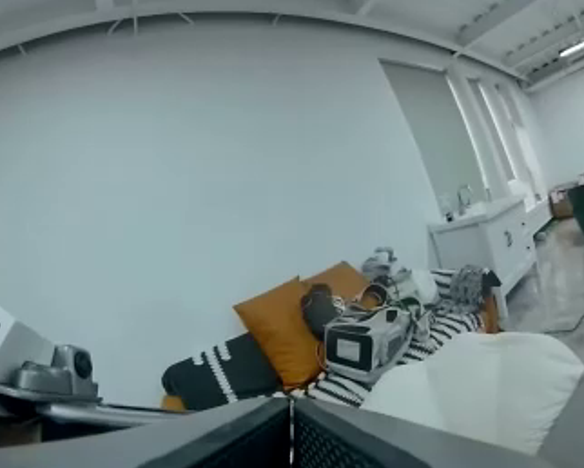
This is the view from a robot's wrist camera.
the chair near (490, 385) depth from viewpoint: 0.6 metres
point-to-point distance the chair near (490, 385)–the point at (184, 389): 1.2 metres
3D dist the point at (136, 207) to the point at (370, 316): 1.3 metres
the point at (184, 389) depth (from camera): 1.1 metres
